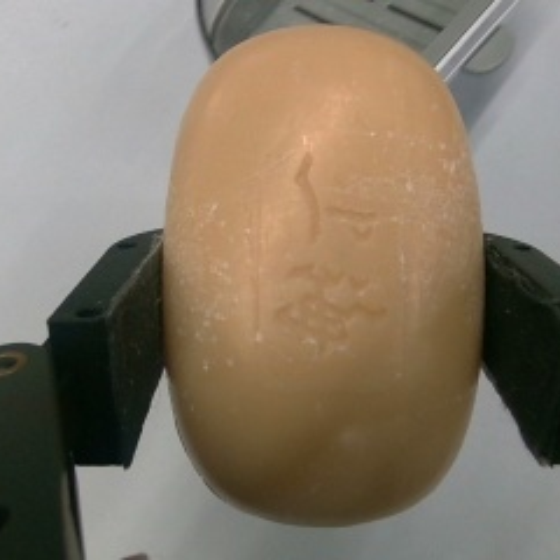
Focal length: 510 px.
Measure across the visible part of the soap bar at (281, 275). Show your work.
Actual size ≈ 5.8 cm
Opposite edges: (164, 275), (481, 275)
Size in the image = 481 - 164 = 317 px
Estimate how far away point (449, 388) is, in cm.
8.7
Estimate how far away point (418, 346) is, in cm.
8.3
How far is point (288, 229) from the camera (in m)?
0.08
